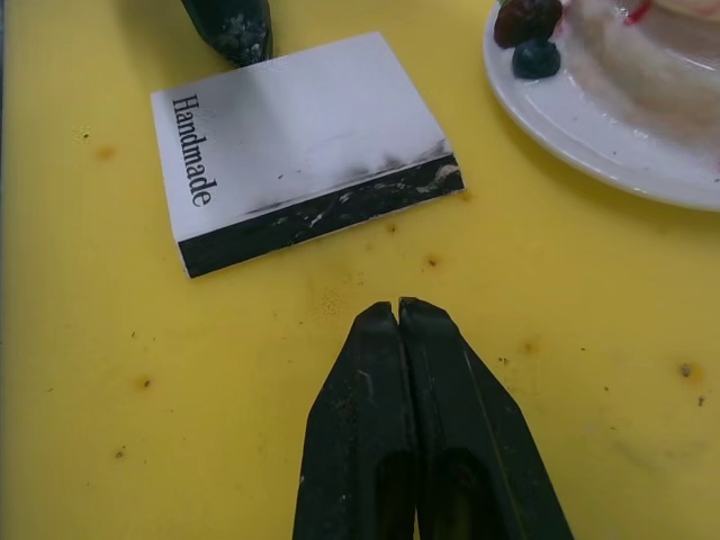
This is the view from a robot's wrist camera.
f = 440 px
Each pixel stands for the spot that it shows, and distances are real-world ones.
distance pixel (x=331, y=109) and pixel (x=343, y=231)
4.5cm
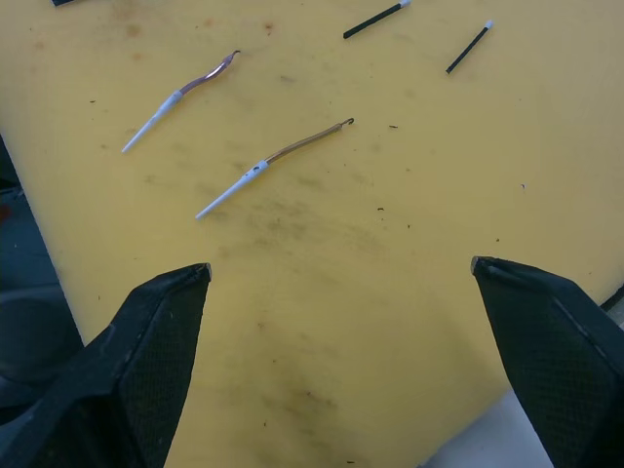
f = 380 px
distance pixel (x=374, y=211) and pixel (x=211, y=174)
8.5cm
